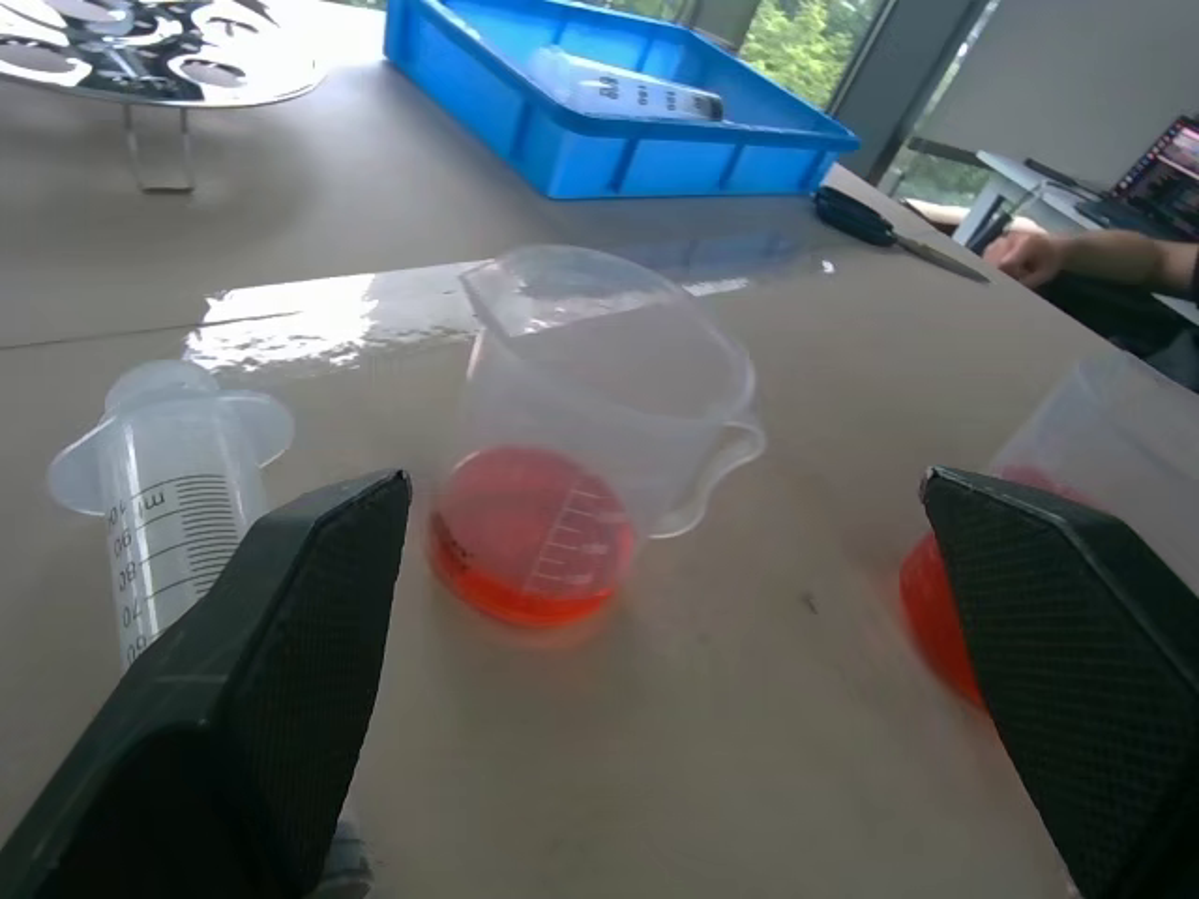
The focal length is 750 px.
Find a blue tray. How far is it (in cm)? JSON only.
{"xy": [469, 51], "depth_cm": 45.1}
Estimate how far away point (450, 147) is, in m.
0.451
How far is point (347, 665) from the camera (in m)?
0.075
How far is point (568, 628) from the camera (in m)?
0.211
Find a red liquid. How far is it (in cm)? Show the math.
Position in the image: (544, 542)
Endpoints: (442, 493), (616, 580)
Size in pixels = sqrt((616 - 442)**2 + (580 - 493)**2) = 195 px
Real size ~ 5.4 cm
Depth = focal length * real size / size in pixels = 750 * 5.4 / 195 = 20.8 cm
